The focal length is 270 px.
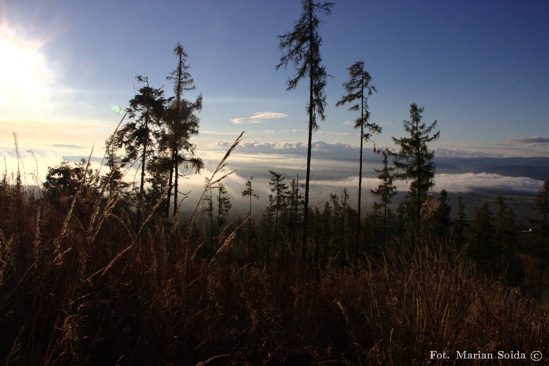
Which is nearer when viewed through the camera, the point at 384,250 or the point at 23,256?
the point at 23,256

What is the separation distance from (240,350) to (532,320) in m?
2.72

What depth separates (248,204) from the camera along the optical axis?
36.8m

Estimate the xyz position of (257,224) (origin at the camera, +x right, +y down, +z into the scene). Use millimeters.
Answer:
(-3942, 9279, 60406)

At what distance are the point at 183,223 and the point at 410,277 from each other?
2.38 m

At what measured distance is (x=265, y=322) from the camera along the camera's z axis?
239cm

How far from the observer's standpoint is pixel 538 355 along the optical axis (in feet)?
6.36

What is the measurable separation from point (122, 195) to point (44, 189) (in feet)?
11.1

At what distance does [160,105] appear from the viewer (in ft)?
56.5

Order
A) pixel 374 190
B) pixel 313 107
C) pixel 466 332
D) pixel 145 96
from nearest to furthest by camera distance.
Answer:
pixel 466 332, pixel 313 107, pixel 145 96, pixel 374 190

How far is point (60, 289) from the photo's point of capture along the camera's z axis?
6.42ft

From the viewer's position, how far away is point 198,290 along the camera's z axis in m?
2.26

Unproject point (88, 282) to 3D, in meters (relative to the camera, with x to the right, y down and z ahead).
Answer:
(-1.50, 0.80, 2.14)

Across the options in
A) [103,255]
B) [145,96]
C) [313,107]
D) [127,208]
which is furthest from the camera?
[145,96]

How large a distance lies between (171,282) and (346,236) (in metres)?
42.8

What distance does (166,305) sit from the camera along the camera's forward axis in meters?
1.79

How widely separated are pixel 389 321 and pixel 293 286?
1.16m

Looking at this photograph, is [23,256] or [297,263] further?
[297,263]

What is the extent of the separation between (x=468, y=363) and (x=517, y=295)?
2.09 meters

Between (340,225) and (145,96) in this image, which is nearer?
(145,96)

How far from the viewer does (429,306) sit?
6.80ft

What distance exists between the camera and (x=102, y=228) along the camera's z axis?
372 centimetres

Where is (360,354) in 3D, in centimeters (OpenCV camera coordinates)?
(80, 161, 250)
